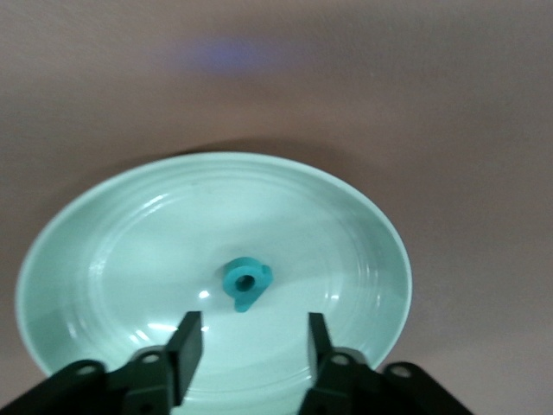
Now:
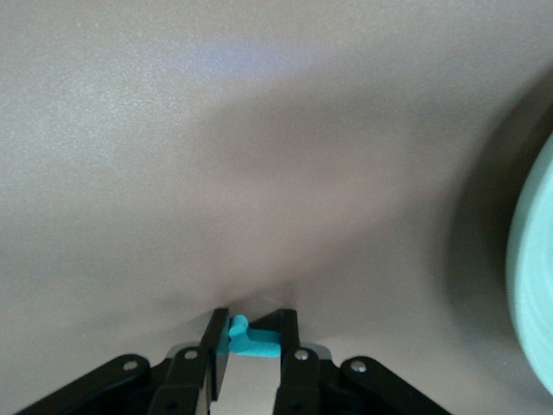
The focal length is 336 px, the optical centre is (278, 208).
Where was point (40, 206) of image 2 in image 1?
out of view
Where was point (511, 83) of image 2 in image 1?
[46, 188]
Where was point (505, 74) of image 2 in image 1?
[38, 181]
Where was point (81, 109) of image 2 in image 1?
out of view
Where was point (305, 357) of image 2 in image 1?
on the gripper
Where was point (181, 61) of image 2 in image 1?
out of view
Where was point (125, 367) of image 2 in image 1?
on the gripper
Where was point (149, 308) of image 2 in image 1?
out of view
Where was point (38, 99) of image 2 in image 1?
out of view
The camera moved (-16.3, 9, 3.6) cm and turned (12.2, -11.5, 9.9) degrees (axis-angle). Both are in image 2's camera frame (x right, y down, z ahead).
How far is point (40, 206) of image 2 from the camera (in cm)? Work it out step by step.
Same point in image 1: out of view, so can't triangulate
Estimated depth ≈ 14.0 cm
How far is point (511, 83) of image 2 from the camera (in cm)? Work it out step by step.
Same point in image 1: (46, 188)
Lens distortion: small
Without the rotation = (46, 188) rotated by (-12.2, 11.5, -9.9) degrees = (137, 290)
Disparity in x = 137 - 511 = -374 px
Pixels from centre = 137 - 278 = -141 px
Depth = (focal length · move right - pixels from centre · move ahead) / disparity = (336 · (-16.3) - (-141) · 3.6) / (-374) = (-5476.8 - (-507.6)) / (-374) = -4969.2 / (-374) = 13.3 cm
